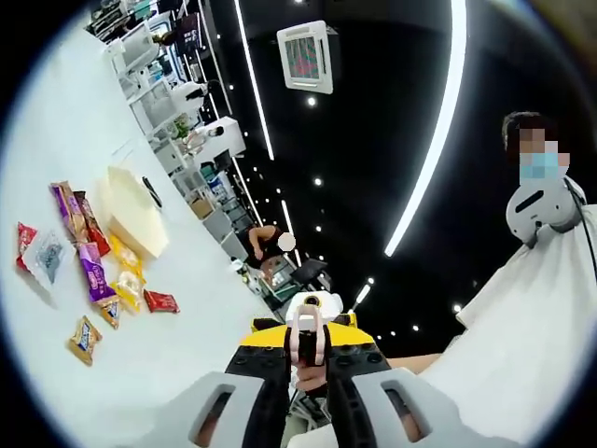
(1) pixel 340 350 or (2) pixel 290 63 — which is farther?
(2) pixel 290 63

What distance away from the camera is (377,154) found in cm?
229.9

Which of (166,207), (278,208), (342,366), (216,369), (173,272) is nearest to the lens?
(342,366)

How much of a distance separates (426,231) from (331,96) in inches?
88.87

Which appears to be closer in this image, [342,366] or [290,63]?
[342,366]

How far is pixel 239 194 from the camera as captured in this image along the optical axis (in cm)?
488.4

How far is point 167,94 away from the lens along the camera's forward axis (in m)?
1.065

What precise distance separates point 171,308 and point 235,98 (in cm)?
562.1

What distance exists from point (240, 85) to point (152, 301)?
527.6 centimetres

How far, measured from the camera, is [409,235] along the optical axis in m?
2.619

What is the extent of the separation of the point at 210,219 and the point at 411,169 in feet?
12.075

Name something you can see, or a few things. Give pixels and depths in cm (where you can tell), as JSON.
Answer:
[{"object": "white table", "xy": [168, 364], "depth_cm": 16.5}, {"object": "cream hexagonal container", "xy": [133, 211], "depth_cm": 30.3}, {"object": "white garment", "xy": [533, 317]}, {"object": "clear packet", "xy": [43, 260]}, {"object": "small brown packet", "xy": [84, 338]}]

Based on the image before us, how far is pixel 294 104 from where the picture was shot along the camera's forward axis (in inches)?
111.75

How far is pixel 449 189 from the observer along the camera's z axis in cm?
171.5

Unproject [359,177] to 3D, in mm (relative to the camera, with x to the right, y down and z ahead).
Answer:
(861, -828, 2809)

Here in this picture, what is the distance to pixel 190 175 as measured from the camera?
2622 mm

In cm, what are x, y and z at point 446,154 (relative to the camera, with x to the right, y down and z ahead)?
(147.9, -80.5, 151.1)

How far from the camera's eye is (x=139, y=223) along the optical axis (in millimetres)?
308
